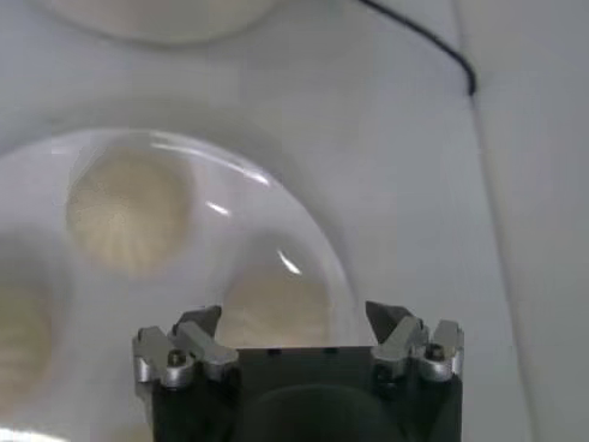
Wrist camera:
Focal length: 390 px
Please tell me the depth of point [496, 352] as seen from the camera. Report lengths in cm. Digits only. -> 32.9
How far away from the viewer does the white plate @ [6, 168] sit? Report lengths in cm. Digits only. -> 25.8
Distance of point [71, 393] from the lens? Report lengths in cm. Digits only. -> 25.4
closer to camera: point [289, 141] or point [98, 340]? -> point [98, 340]
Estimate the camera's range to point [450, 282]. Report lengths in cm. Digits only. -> 33.8
